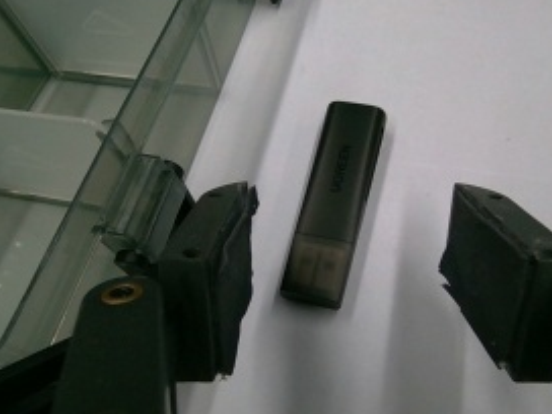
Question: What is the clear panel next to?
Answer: The left gripper jaw

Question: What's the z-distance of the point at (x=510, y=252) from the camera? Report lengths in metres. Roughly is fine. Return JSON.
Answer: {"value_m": 0.07}

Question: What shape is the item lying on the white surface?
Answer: A long, thin rectangle with rounded corners

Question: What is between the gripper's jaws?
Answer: It is a dark USB stick with a translucent end.

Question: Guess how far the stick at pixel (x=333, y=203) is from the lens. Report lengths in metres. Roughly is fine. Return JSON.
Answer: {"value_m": 0.12}

